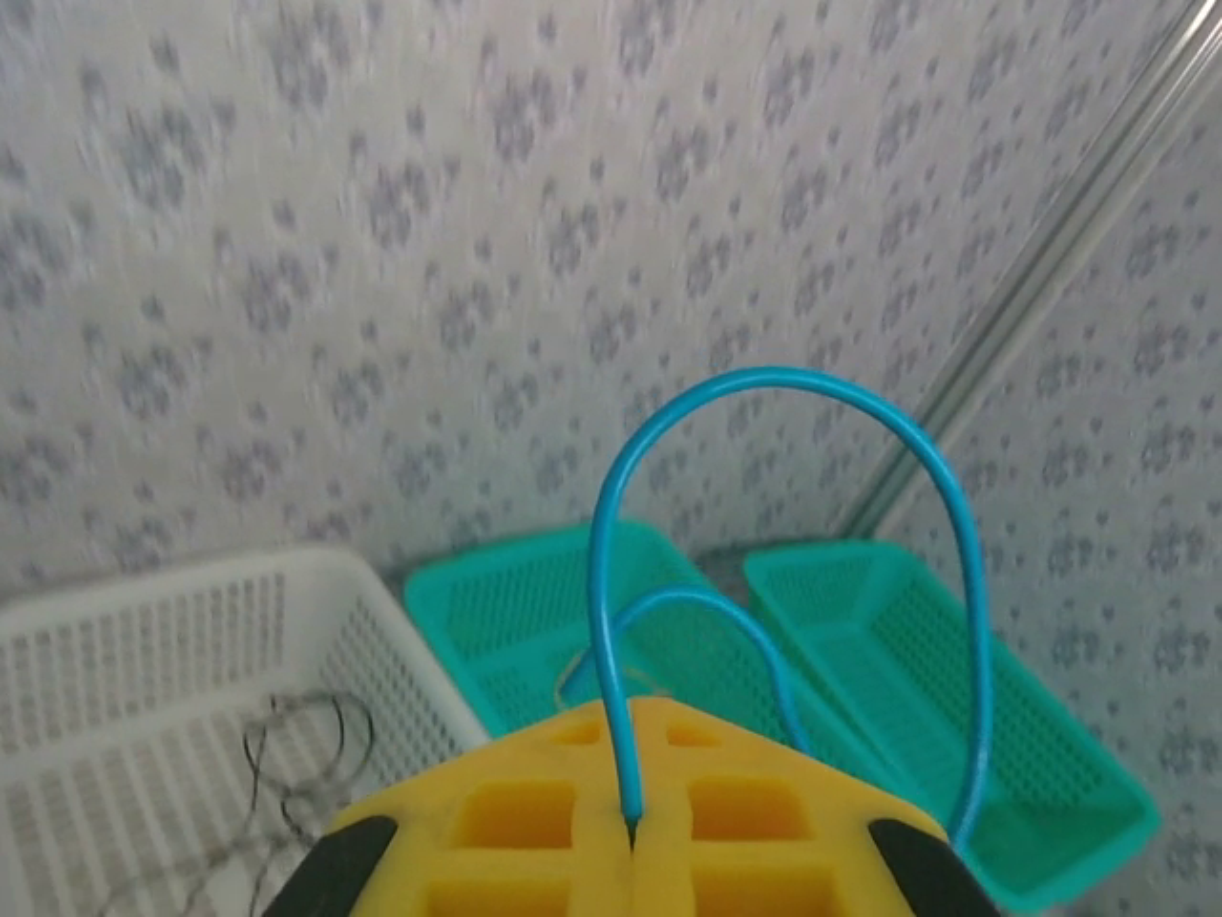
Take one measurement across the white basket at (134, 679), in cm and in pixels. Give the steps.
Actual size ~ 16.6 cm
Edge pixels: (134, 579), (242, 821)
Apparent size = sqrt((242 - 134)**2 + (821 - 579)**2) = 265 px
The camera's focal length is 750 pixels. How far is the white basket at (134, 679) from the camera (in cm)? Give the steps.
Depth = focal length * actual size / apparent size = 750 * 16.6 / 265 = 47.0 cm
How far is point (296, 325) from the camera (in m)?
0.44
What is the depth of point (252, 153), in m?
0.38
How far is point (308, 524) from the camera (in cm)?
53.9
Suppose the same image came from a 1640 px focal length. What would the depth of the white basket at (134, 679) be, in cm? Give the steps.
Depth = focal length * actual size / apparent size = 1640 * 16.6 / 265 = 102.7 cm
